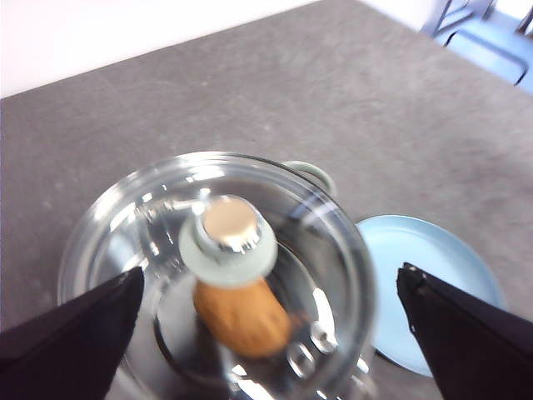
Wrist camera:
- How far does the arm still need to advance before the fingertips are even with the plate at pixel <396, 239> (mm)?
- 343 mm
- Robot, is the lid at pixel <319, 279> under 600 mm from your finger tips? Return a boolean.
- true
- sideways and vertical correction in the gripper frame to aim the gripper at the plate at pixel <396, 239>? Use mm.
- 167 mm to the right, 156 mm down
